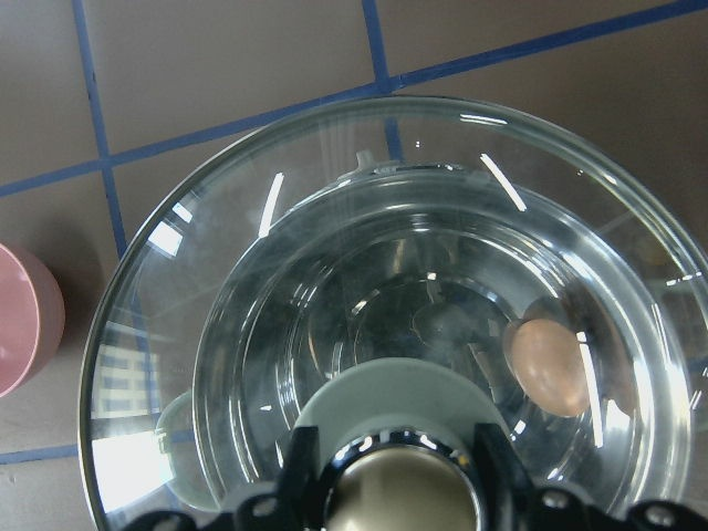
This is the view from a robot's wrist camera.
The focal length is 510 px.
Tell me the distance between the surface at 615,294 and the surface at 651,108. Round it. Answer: 19 centimeters
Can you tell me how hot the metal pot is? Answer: I can't tell how hot the pot is from a photo.
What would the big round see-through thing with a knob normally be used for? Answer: covering a pot or pan
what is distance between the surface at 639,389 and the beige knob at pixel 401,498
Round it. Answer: 14 centimeters
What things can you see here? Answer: I can see a clear glass lid with a knob, a shiny metal pot with an egg in it, part of a pink cup-like object, a tan surface with blue lines, and part of a black gripper.
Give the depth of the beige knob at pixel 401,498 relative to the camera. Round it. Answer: 13 centimeters
